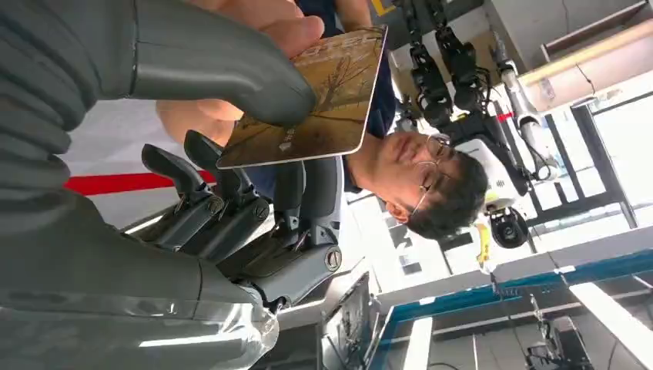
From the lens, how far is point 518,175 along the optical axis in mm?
1547

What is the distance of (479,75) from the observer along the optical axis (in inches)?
66.33

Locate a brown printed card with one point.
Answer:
(316, 99)

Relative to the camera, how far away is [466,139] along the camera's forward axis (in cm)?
166.6

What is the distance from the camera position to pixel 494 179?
1548 mm

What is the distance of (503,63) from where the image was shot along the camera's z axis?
1.561 m
